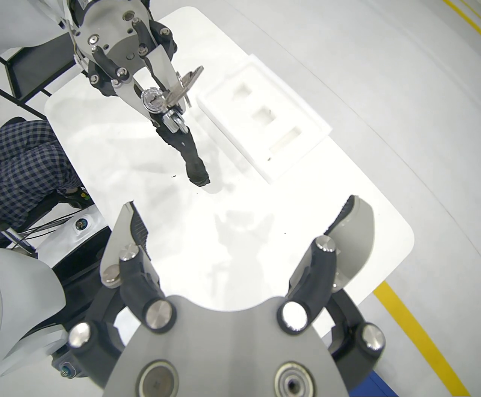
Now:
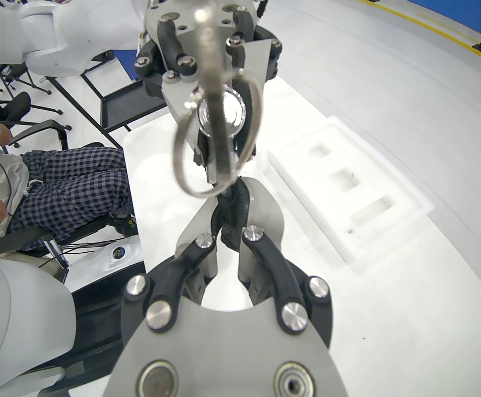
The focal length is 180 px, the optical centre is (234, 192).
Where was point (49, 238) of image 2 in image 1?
[5, 227]
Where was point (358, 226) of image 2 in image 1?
[275, 153]
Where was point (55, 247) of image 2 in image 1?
[14, 235]
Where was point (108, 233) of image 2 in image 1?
[64, 210]
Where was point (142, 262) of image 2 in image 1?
[107, 227]
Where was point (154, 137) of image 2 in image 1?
[76, 100]
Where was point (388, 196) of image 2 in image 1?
[299, 125]
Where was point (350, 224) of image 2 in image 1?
[269, 153]
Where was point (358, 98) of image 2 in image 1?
[295, 27]
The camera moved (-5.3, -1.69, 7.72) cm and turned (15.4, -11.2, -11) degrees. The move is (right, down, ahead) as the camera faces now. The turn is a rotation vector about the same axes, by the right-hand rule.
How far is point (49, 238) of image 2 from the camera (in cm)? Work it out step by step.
Match in image 1: (5, 227)
Lens distortion: too large to triangulate
Depth ≈ 57.2 cm
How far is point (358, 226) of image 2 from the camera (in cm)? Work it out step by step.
Match in image 1: (275, 153)
Lens distortion: too large to triangulate
Depth ≈ 34.0 cm
